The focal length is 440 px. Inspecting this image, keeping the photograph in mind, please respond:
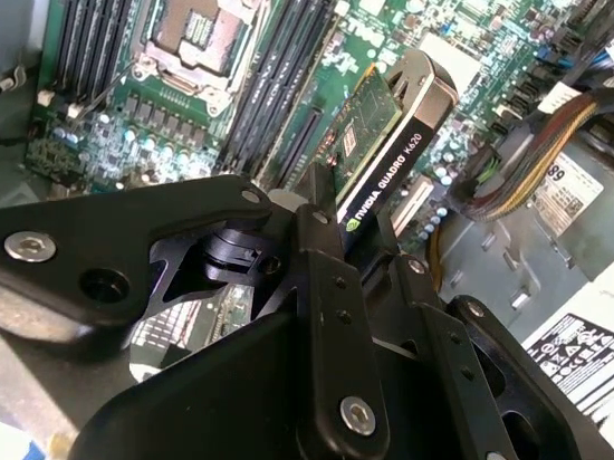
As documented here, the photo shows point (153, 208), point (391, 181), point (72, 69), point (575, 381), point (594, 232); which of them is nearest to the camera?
point (153, 208)

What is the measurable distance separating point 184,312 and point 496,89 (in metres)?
0.274

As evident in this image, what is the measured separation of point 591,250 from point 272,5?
24.0cm

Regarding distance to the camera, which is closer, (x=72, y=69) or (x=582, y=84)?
(x=582, y=84)

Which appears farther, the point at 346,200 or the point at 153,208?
the point at 346,200

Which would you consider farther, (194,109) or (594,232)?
(194,109)

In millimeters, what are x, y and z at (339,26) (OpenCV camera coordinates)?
(22, -136, 289)

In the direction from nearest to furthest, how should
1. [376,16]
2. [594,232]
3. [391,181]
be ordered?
[391,181] < [594,232] < [376,16]

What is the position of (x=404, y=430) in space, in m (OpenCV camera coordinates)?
(0.016, 0.033, 0.073)

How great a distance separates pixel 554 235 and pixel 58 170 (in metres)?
0.361

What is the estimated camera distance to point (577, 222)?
244mm

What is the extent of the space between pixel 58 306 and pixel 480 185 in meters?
0.292

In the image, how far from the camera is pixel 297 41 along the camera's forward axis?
0.294 meters

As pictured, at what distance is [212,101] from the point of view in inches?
12.39

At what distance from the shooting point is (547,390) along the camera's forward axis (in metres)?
0.092

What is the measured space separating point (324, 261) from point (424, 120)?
5.0 cm

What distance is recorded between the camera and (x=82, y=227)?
0.075 m

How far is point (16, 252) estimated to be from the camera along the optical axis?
6.5 cm

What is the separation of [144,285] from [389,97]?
90 mm

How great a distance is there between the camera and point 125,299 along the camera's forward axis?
6.8cm

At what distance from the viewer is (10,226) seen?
0.068 meters

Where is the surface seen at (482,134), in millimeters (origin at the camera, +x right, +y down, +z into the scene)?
(133, -72, 326)

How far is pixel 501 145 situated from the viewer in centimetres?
32.2
